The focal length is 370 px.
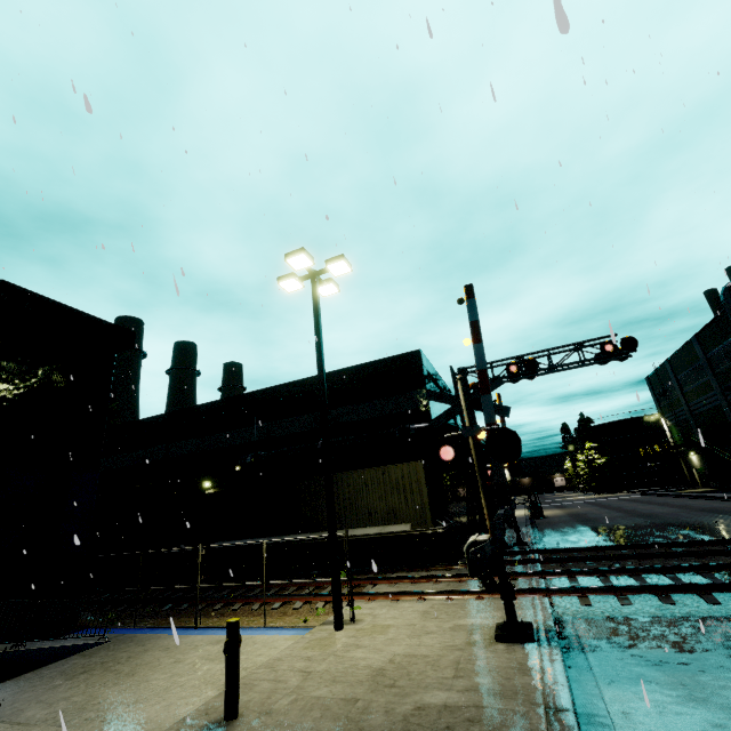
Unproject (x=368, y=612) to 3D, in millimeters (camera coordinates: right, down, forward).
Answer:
(74, 6443, 9523)

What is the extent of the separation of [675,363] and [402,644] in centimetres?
5042

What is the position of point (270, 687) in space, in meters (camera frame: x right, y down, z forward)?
(-1.57, 5.30, 6.03)

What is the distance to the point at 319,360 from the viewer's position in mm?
10758

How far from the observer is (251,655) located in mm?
7820

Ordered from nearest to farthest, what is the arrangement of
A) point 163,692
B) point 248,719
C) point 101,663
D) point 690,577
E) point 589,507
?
point 248,719
point 163,692
point 101,663
point 690,577
point 589,507

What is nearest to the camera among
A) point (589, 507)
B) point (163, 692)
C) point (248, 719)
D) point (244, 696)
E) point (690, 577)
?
point (248, 719)

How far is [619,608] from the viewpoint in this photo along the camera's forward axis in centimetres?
816

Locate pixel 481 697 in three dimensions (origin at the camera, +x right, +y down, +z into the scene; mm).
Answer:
(1587, 4543, 5004)

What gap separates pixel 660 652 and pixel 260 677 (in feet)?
22.6

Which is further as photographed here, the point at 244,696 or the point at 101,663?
the point at 101,663

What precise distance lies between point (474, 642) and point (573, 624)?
251 centimetres

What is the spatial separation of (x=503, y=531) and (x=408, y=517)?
842 centimetres

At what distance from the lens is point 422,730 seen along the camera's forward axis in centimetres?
444

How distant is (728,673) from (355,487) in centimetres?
1231

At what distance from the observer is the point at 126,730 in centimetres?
542

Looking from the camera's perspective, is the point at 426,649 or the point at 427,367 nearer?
the point at 426,649

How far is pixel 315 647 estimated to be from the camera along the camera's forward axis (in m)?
7.56

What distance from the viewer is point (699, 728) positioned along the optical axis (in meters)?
4.33

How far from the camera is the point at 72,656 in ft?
30.0

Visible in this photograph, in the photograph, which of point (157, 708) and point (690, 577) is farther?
point (690, 577)

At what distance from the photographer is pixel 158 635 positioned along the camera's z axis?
10055mm

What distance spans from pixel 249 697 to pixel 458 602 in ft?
18.8
